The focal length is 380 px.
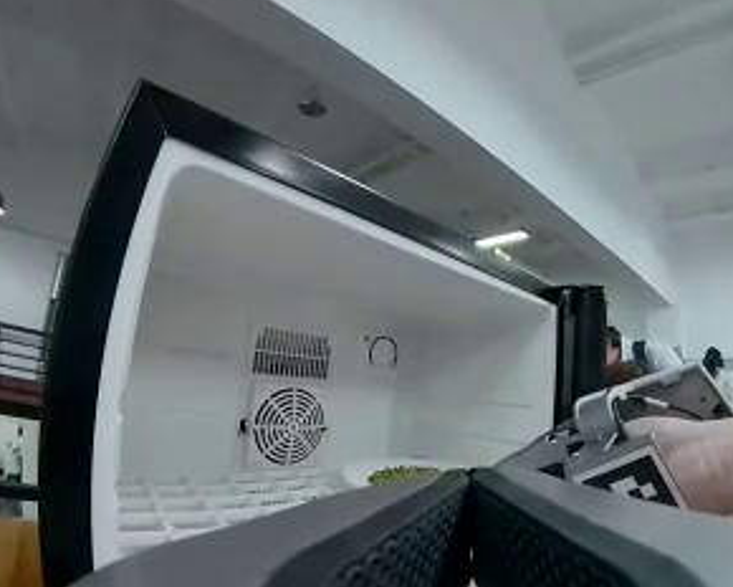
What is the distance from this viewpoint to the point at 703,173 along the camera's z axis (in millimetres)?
2803

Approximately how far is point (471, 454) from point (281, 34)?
1374 millimetres

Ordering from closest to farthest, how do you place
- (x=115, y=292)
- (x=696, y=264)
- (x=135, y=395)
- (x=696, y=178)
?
(x=115, y=292) < (x=135, y=395) < (x=696, y=178) < (x=696, y=264)

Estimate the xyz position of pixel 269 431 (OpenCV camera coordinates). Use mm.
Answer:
(-101, 138, 386)

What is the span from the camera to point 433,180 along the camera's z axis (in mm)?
3697

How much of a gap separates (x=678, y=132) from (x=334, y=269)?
12.839 ft

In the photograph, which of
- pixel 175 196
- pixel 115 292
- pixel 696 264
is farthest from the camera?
pixel 696 264

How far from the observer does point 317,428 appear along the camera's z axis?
0.420 m

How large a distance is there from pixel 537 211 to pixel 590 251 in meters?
0.846

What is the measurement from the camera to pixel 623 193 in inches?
110.76

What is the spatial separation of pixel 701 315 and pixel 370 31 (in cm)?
458.4

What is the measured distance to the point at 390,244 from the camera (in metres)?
0.243

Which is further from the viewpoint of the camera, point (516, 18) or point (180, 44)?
point (180, 44)

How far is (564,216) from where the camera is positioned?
2125 mm

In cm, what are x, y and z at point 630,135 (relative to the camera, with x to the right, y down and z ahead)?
(238.4, -150.6, 280.6)

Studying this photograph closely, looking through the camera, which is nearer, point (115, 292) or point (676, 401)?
point (115, 292)

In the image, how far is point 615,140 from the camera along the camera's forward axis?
9.181 feet

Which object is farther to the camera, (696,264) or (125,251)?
(696,264)

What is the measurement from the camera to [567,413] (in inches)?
13.92

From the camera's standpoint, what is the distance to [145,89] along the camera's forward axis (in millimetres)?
157

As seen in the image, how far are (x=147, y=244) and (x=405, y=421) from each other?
403mm

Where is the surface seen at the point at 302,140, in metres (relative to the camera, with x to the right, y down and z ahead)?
(-0.589, -1.302, 3.227)

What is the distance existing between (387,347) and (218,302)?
220 millimetres
